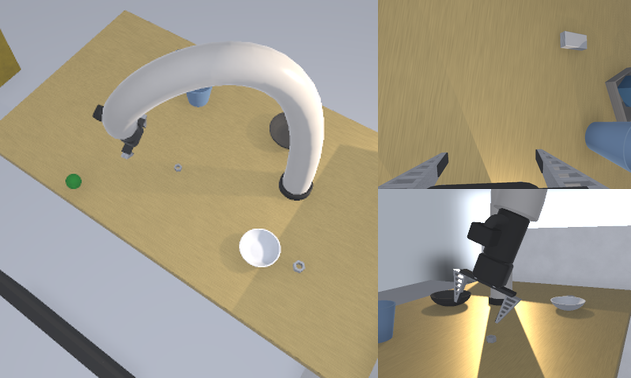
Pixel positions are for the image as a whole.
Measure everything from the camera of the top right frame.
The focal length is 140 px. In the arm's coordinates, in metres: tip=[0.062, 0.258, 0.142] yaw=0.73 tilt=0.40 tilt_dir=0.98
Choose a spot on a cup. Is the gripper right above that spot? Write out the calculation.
Cup: at (611, 141)
Spot straight below the gripper: (470, 130)
Error right in the image: about 0.230 m
Error up in the image: about -0.038 m
Image right, in the arm's axes = (cos(yaw), sin(yaw)) = (cos(0.73), sin(0.73)) = (0.745, 0.667)
Image up, in the arm's axes = (-sin(yaw), cos(yaw)) = (-0.667, 0.745)
Move = error right * image right + error up * image up = 0.230 * (0.745, 0.667) + (-0.038) * (-0.667, 0.745) = (0.197, 0.125) m
Goal = tip + move = (0.062, 0.258) + (0.197, 0.125) = (0.259, 0.383) m
Length of the move = sqrt(0.197^2 + 0.125^2) = 0.233 m
Lined up (within 0.02 m)? 0.233 >= 0.02, so no
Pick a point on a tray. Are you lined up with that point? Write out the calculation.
Tray: at (616, 97)
Spot straight below the gripper: (470, 130)
Error right in the image: about 0.326 m
Error up in the image: about 0.034 m
Image right, in the arm's axes = (cos(yaw), sin(yaw)) = (cos(0.73), sin(0.73)) = (0.745, 0.667)
Image up, in the arm's axes = (-sin(yaw), cos(yaw)) = (-0.667, 0.745)
Move = error right * image right + error up * image up = 0.326 * (0.745, 0.667) + 0.034 * (-0.667, 0.745) = (0.220, 0.243) m
Goal = tip + move = (0.062, 0.258) + (0.220, 0.243) = (0.282, 0.501) m
Length of the move = sqrt(0.220^2 + 0.243^2) = 0.328 m
Lined up (within 0.02 m)? 0.328 >= 0.02, so no
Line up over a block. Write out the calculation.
Block: at (573, 41)
Spot straight below the gripper: (470, 130)
Error right in the image: about 0.196 m
Error up in the image: about 0.149 m
Image right, in the arm's axes = (cos(yaw), sin(yaw)) = (cos(0.73), sin(0.73)) = (0.745, 0.667)
Image up, in the arm's axes = (-sin(yaw), cos(yaw)) = (-0.667, 0.745)
Move = error right * image right + error up * image up = 0.196 * (0.745, 0.667) + 0.149 * (-0.667, 0.745) = (0.047, 0.242) m
Goal = tip + move = (0.062, 0.258) + (0.047, 0.242) = (0.109, 0.500) m
Length of the move = sqrt(0.047^2 + 0.242^2) = 0.247 m
Lined up already (within 0.02 m)? 0.247 >= 0.02, so no
